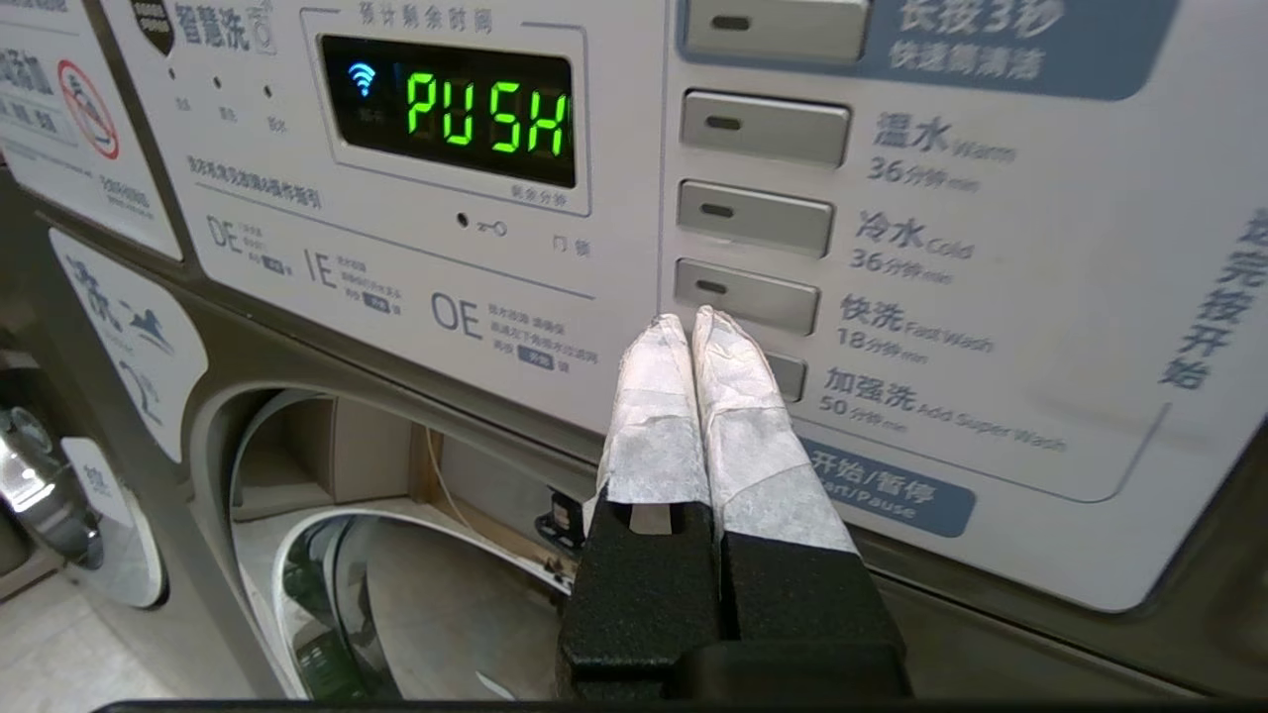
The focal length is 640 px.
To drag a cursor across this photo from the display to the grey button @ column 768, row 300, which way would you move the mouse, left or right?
Right
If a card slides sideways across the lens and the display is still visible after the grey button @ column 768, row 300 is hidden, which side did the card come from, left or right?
Right
